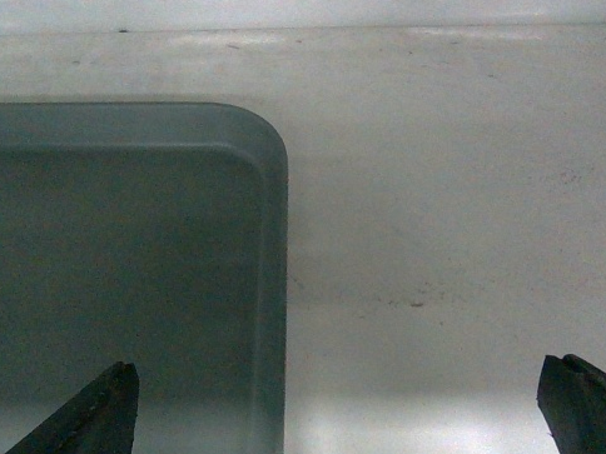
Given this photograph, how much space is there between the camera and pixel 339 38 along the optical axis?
26.9 centimetres

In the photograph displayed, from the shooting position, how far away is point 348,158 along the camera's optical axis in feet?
0.708

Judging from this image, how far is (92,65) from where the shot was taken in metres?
0.256

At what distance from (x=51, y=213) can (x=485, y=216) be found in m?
0.168

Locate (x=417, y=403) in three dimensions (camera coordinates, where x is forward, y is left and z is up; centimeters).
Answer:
(15.0, -3.5, -5.4)

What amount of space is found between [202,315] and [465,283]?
3.62 inches

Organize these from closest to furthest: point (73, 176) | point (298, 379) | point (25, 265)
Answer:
point (298, 379)
point (25, 265)
point (73, 176)

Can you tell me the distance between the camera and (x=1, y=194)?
199mm

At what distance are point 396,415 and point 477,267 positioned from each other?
0.212 ft

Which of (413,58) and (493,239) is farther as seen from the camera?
(413,58)

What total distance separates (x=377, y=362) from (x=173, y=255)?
3.18 inches

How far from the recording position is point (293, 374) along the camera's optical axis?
15.5cm

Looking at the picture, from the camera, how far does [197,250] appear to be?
18.1 centimetres

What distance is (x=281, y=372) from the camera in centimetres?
15.1

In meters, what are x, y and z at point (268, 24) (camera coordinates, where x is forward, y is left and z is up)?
(0.272, 0.018, 0.107)

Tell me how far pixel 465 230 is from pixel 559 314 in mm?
44

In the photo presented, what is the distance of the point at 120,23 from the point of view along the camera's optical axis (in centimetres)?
26.7

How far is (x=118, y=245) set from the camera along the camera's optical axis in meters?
0.183

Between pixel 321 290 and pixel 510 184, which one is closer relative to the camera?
pixel 321 290

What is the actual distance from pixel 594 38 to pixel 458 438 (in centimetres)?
22.9

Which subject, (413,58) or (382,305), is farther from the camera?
(413,58)

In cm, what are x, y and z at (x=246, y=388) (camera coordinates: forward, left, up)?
(14.8, 1.7, -4.9)

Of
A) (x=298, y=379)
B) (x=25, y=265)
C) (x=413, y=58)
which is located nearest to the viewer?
(x=298, y=379)
